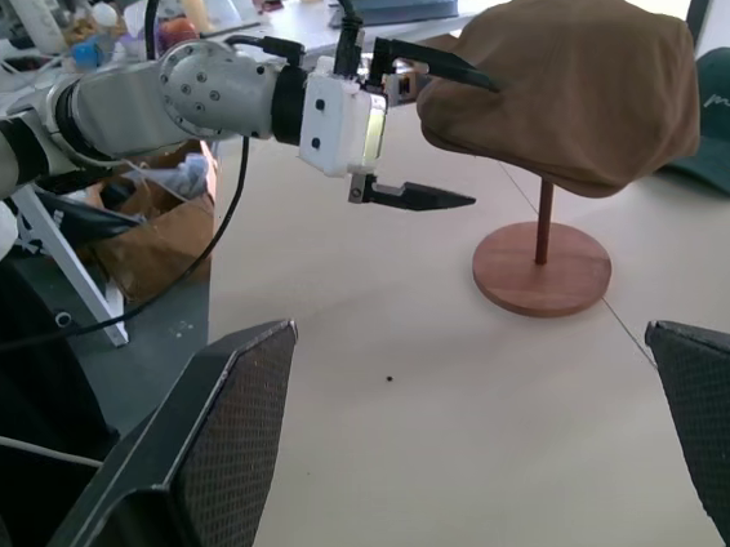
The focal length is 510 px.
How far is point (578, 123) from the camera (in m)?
0.356
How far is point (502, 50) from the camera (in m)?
0.363
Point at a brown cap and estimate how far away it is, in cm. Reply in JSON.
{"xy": [593, 107], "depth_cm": 36.0}
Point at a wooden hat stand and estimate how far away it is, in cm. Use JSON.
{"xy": [542, 268], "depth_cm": 51.9}
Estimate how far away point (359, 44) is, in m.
0.310
